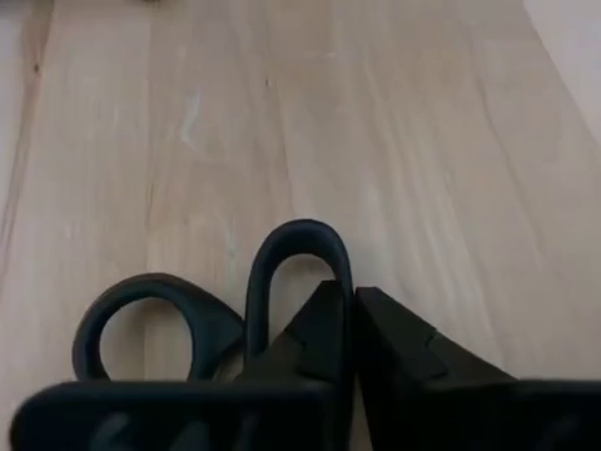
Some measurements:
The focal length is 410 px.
camera to the black-handled scissors at 152,328 distance pls
Answer in cm. Answer in JSON.
Answer:
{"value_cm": 9.8}
how far away is the surface at 134,271 from the camera in this shot
Answer in cm. Answer in JSON.
Answer:
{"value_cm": 10.2}
What distance is the surface at 154,171 from the camera at (cm)? Answer in JSON.
Answer:
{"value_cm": 11.2}
